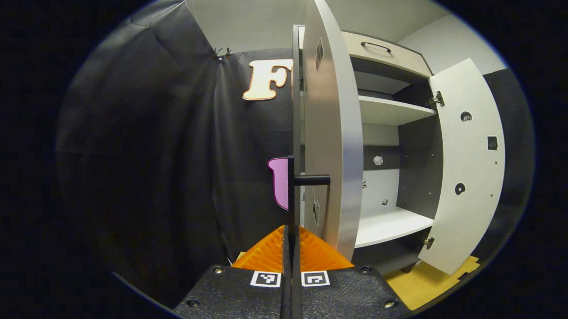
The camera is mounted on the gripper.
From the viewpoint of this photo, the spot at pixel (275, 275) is 6.2 centimeters away.
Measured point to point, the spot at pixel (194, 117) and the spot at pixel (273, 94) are 43.5 centimeters apart.
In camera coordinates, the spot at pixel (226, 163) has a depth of 79.8 centimeters.
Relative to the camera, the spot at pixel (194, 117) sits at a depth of 67.2 centimeters.
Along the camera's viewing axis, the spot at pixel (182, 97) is 57.8 centimeters out.
